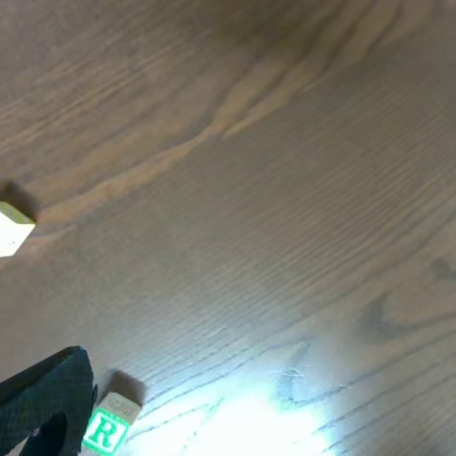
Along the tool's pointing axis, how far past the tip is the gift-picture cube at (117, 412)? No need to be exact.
It's 15 centimetres.
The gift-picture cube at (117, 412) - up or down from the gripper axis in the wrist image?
In the picture, down.
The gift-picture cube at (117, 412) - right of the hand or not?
No
